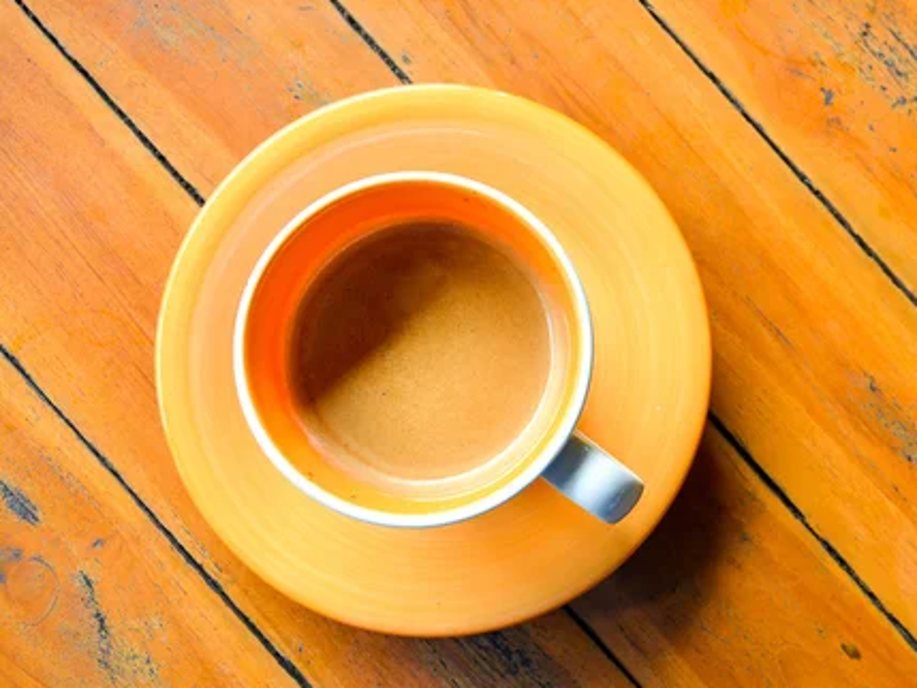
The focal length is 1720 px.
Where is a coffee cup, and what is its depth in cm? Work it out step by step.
Position in the image: (422, 355)
Opposite edges: (263, 253), (640, 496)
Size in the image = √((640 - 263)² + (496 - 253)²) = 449 px
Physical size ≈ 11.4 cm
Distance from the camera = focal length · physical size / size in the image = 1720 · 11.4 / 449 = 43.7 cm
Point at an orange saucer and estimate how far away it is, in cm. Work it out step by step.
Position in the image: (614, 415)
Opposite edges: (272, 582), (610, 150)
Size in the image = √((610 - 272)² + (582 - 150)²) = 549 px
Physical size ≈ 14.2 cm
Distance from the camera = focal length · physical size / size in the image = 1720 · 14.2 / 549 = 44.5 cm
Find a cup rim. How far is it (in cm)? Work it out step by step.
Position in the image: (529, 466)
Opposite edges: (234, 377), (593, 342)
Size in the image = √((593 - 234)² + (377 - 342)²) = 361 px
Physical size ≈ 8.6 cm
Distance from the camera = focal length · physical size / size in the image = 1720 · 8.6 / 361 = 41.0 cm
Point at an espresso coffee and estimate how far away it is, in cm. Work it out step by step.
Position in the image: (420, 353)
Opposite edges: (304, 421), (533, 285)
Size in the image = √((533 - 304)² + (421 - 285)²) = 266 px
Physical size ≈ 6.8 cm
Distance from the camera = focal length · physical size / size in the image = 1720 · 6.8 / 266 = 44.0 cm
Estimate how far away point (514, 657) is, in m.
0.509
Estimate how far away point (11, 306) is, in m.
0.502
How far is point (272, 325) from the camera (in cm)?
42.3
